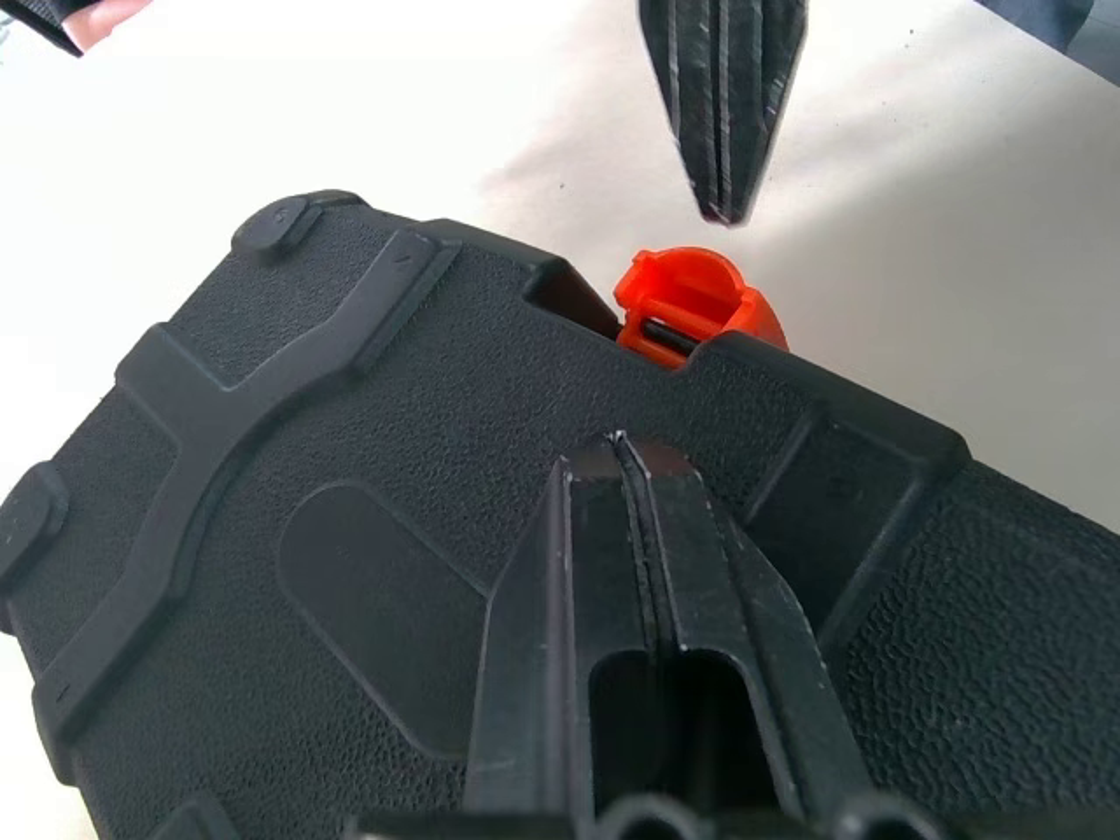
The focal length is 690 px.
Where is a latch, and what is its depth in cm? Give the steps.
Location: (697, 314)
Edge pixels: (624, 313), (765, 299)
Size in pixels = √((765 − 624)² + (313 − 299)²) = 142 px
Real size ≈ 2.4 cm
Distance = focal length × real size / size in pixels = 690 × 2.4 / 142 = 11.7 cm
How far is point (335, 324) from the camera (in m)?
0.140
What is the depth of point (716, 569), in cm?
6.8
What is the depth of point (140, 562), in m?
0.138
